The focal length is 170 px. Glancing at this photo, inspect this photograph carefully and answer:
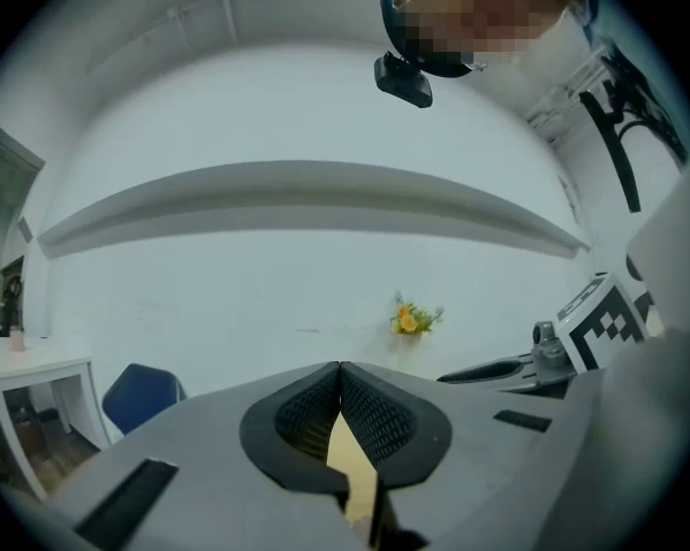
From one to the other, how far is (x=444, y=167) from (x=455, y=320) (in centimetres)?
63.5

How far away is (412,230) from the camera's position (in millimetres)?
704

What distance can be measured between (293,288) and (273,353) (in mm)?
237

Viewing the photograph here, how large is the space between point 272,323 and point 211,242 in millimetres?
395

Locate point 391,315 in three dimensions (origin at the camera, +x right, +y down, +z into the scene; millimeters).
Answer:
(171, 149, 623)

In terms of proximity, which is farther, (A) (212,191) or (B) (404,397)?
(A) (212,191)

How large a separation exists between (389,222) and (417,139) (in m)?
0.378

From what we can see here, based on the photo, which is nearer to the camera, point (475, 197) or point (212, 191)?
point (212, 191)

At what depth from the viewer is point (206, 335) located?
498mm

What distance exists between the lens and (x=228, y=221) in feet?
1.903

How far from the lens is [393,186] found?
2.059 ft

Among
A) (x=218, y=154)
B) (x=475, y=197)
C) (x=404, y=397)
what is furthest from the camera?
(x=475, y=197)

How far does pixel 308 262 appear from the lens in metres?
0.606

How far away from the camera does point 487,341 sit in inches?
26.93

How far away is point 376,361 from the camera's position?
58.4 centimetres

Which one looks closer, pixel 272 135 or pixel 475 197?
pixel 272 135

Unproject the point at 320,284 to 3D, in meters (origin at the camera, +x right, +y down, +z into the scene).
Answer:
(-0.084, 0.032, 0.600)

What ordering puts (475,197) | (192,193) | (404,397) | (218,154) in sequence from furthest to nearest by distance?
(475,197) > (192,193) > (218,154) > (404,397)

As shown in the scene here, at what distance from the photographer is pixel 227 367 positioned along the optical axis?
0.492m

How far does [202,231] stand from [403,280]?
817mm

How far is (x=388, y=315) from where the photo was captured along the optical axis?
0.622 m

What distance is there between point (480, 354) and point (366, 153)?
3.227 ft

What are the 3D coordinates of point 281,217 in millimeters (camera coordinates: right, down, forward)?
(-239, -220, 617)
